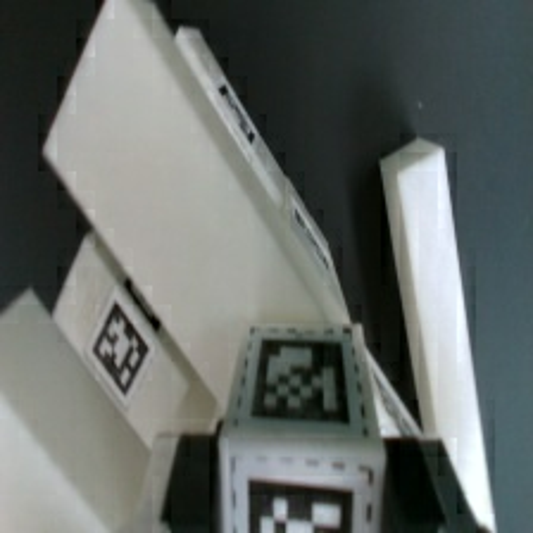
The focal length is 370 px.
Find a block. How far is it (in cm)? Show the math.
Pixel: (315, 462)
Opposite edges: (222, 429), (377, 429)
Size in pixels = 377 − 222 = 155 px
Real size ≈ 2.8 cm
Distance = focal length × real size ÷ size in pixels = 370 × 2.8 ÷ 155 = 6.7 cm
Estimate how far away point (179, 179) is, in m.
0.09
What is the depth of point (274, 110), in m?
0.19
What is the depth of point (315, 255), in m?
0.14
